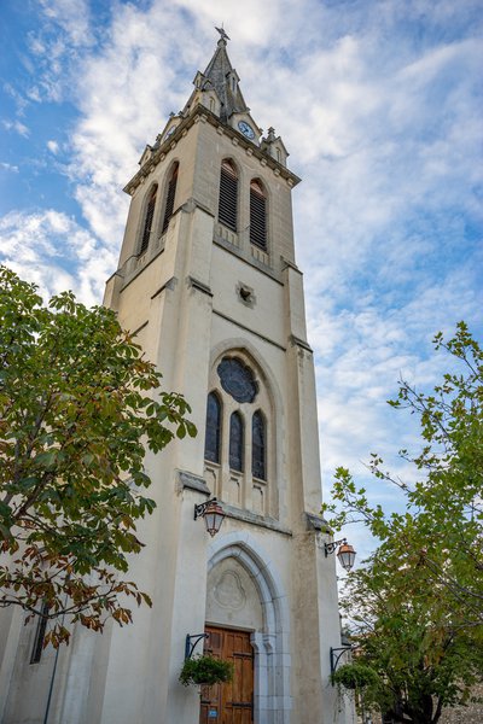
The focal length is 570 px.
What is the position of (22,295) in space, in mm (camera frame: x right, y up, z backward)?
(-3342, 1022, -8656)

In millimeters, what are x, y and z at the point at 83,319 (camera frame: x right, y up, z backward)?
(-2503, 681, -9016)

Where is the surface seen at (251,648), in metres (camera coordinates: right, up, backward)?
(0.25, -7.11, -14.07)

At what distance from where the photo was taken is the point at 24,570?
15.6 m

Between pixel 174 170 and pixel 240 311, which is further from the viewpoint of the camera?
pixel 174 170

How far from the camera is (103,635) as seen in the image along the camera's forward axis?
37.3 feet

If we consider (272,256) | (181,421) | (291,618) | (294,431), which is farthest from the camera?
(272,256)

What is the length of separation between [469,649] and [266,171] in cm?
1926

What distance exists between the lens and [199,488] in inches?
513

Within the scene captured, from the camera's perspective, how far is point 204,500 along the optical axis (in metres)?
13.1

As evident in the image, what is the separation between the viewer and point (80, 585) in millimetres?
7141

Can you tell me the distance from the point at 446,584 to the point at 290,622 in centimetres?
779

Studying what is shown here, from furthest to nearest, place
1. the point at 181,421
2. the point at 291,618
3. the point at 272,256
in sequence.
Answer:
the point at 272,256 > the point at 291,618 > the point at 181,421

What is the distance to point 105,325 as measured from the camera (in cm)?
912

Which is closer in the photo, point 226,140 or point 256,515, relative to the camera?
point 256,515

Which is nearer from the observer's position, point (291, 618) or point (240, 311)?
point (291, 618)

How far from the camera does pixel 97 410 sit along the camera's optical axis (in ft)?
25.0

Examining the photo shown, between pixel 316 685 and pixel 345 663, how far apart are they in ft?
3.32

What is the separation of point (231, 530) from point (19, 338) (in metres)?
8.29

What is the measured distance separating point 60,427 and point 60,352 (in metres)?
1.76

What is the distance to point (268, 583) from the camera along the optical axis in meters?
14.7

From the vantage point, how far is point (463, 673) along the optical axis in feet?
54.5

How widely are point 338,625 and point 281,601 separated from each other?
155cm
